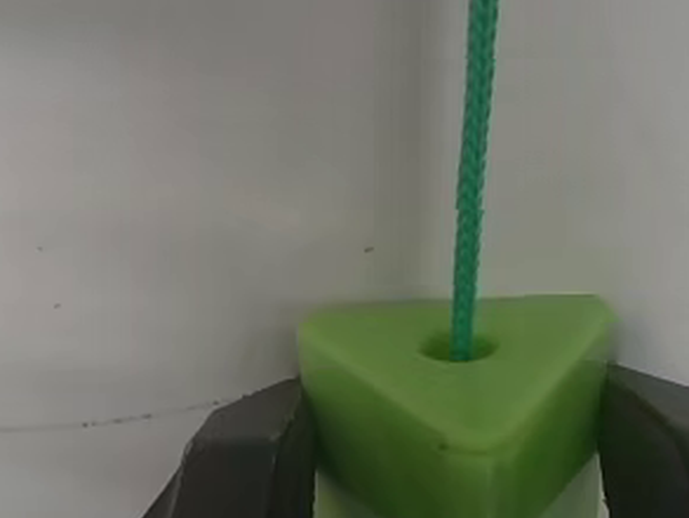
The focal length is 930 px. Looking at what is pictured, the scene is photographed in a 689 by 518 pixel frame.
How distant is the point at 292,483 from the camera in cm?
7.7

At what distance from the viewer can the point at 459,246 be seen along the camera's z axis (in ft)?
0.308

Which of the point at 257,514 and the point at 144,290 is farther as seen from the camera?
the point at 144,290

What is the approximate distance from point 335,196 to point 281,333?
0.017 metres

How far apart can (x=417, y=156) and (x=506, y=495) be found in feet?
0.112

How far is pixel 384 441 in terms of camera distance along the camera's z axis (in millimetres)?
83

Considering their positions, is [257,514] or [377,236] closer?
[257,514]

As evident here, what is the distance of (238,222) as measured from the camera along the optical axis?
3.76 inches

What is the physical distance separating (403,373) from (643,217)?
0.031m

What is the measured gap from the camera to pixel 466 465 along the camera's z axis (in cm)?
7.6

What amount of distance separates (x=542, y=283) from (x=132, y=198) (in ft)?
0.142

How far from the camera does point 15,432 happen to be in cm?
10.5

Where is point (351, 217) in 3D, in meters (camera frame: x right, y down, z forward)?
(0.001, -0.004, 0.095)

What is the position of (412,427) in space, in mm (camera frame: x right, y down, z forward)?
(6, 15, 80)

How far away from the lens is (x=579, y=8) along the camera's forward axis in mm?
86

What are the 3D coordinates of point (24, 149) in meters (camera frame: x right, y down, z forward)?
(-0.031, -0.011, 0.093)

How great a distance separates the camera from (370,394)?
0.083 metres

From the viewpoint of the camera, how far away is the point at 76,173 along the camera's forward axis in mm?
94

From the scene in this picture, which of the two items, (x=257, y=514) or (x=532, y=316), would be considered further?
(x=532, y=316)

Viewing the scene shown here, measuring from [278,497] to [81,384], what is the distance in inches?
1.54
